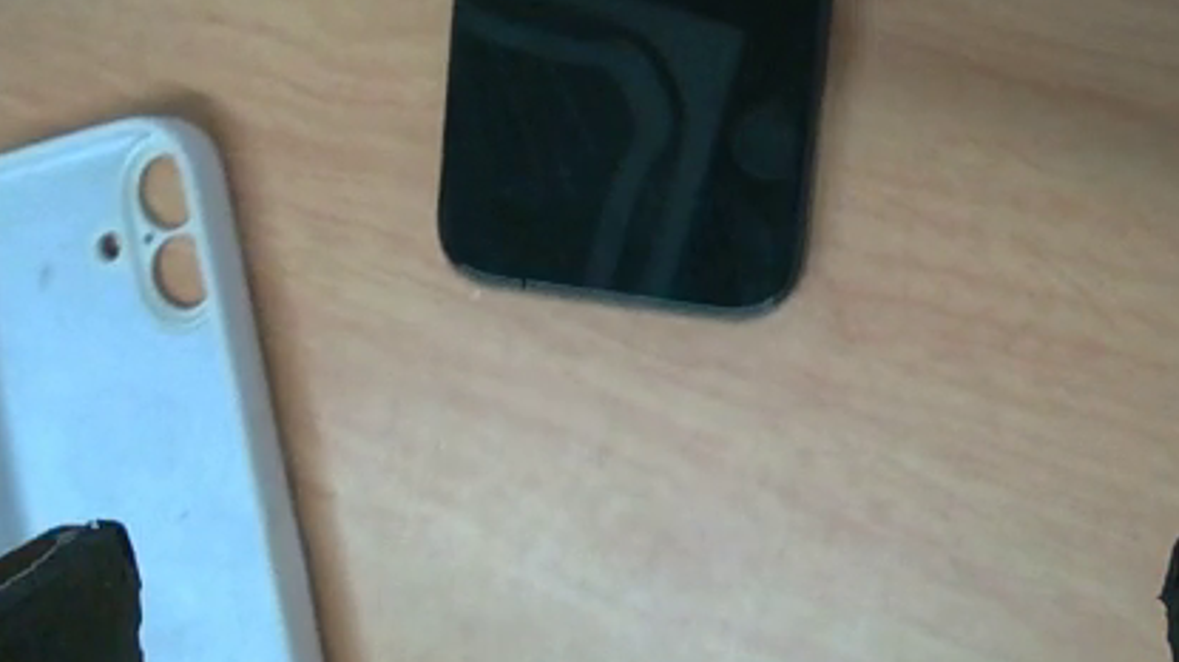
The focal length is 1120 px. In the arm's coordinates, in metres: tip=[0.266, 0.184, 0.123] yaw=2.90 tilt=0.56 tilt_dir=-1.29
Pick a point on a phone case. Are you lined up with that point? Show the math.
Phone case: at (112, 399)
Going straight down, the gripper lands at: (831, 395)
Offset right in the image ≈ -0.155 m
Offset up in the image ≈ -0.008 m
Image right, in the arm's axes = (cos(yaw), sin(yaw)) = (cos(2.90), sin(2.90)) = (-0.971, 0.239)
Image up, in the arm's axes = (-sin(yaw), cos(yaw)) = (-0.239, -0.971)
Move = offset right × image right + offset up × image up = -0.155 × (-0.971, 0.239) + (-0.008) × (-0.239, -0.971) = (0.152, -0.029) m
Target = tip + move = (0.266, 0.184) + (0.152, -0.029) = (0.418, 0.155) m
Length of the move = √(0.152² + (-0.029)²) = 0.155 m
Lined up (within 0.02 m)? 0.155 ≥ 0.02, so no
